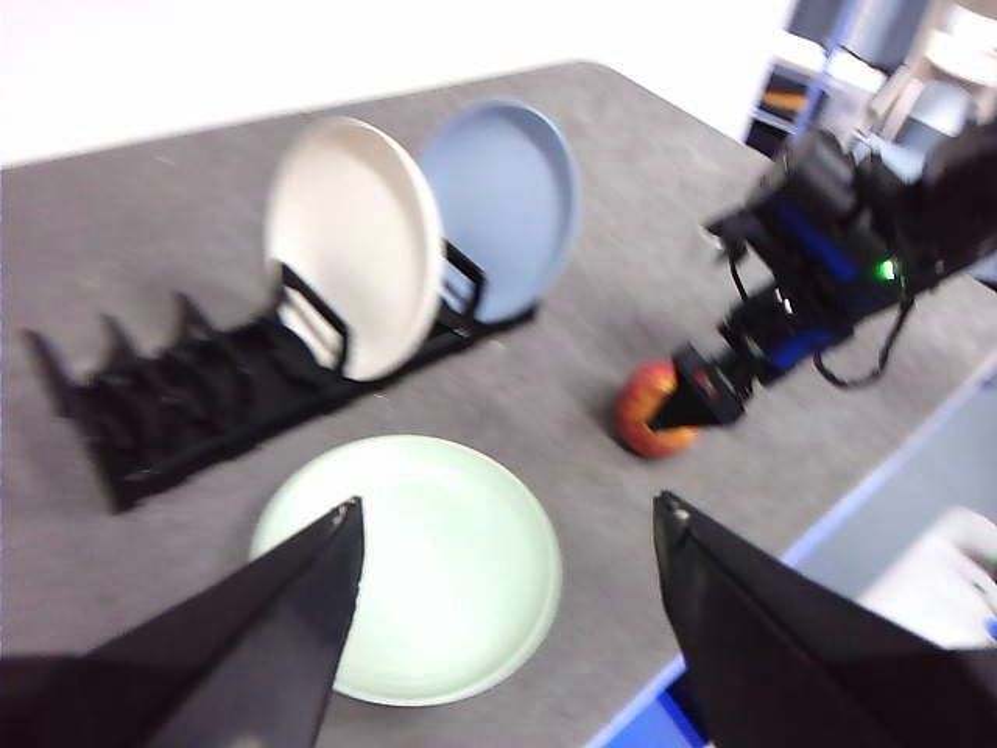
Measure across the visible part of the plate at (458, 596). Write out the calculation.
True span ~ 20.2 cm
Opposite edges: (343, 446), (493, 684)
Span in the image = sqrt((493 - 343)**2 + (684 - 446)**2) = 281 px
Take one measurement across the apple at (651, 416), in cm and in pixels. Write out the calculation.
True span ~ 7.1 cm
Opposite edges: (635, 372), (666, 453)
Span in the image = sqrt((666 - 635)**2 + (453 - 372)**2) = 87 px
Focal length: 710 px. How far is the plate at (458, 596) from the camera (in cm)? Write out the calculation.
Depth = focal length * true span / span in the image = 710 * 20.2 / 281 = 51.0 cm
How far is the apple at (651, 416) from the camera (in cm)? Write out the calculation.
Depth = focal length * true span / span in the image = 710 * 7.1 / 87 = 57.9 cm
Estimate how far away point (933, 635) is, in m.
0.517
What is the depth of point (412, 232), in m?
0.546
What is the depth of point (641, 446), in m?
0.585
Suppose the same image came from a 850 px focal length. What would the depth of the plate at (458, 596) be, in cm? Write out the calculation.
Depth = focal length * true span / span in the image = 850 * 20.2 / 281 = 61.1 cm
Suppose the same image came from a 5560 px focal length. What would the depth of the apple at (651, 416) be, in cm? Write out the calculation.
Depth = focal length * true span / span in the image = 5560 * 7.1 / 87 = 453.7 cm
